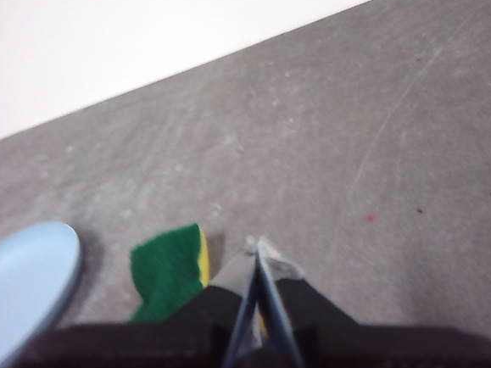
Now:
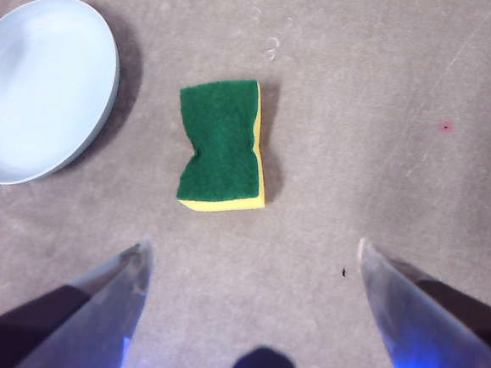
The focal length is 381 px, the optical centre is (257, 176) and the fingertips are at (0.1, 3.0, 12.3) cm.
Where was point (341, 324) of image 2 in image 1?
out of view
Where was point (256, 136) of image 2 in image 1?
[203, 271]
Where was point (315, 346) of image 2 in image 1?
out of view
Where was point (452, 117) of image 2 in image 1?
[372, 210]
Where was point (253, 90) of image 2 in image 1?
[195, 231]
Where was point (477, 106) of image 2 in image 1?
[390, 197]
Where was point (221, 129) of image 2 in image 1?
[167, 268]
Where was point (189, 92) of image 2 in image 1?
[138, 250]
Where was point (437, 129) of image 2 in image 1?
[364, 222]
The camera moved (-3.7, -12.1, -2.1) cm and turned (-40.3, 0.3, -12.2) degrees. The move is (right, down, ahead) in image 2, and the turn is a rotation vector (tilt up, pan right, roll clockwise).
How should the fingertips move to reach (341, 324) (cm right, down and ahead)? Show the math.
Same point in image 1: out of view, so can't triangulate
Depth by eye ≈ 27.4 cm
Right of the camera = (x - centre x) * depth / focal length = (341 - 257) * 27.4 / 381 = 6.0 cm
Down from the camera = (y - centre y) * depth / focal length = (324 - 176) * 27.4 / 381 = 10.6 cm
From the fingertips = (right, down, depth) - fingertips = (6.0, 10.6, 27.4) - (0.1, 3.0, 12.3) = (5.9, 7.6, 15.1) cm
Between the fingers? no
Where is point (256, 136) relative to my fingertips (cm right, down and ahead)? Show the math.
Same point in image 1: (203, 271)
Lens distortion: small
Corrected for the turn = (203, 271) rotated by (40.3, -0.3, 12.2) degrees = (207, -26)
Shift in y = -26 - 136 = -162 px
Pixels from centre = -26 - 176 = -202 px
Depth = (focal length * move down - pixels from centre * move ahead) / shift = (381 * (-12.1) - (-202) * (-2.1)) / (-162) = (-4610.1 - 424.2) / (-162) = -5034.3 / (-162) = 31.1 cm
Right of the camera = (x - centre x) * depth / focal length = (256 - 257) * 31.1 / 381 = -0.1 cm
Down from the camera = (y - centre y) * depth / focal length = (136 - 176) * 31.1 / 381 = -3.3 cm
From the fingertips = (right, down, depth) - fingertips = (-0.1, -3.3, 31.1) - (0.1, 3.0, 12.3) = (-0.2, -6.3, 18.8) cm
Between the fingers? no
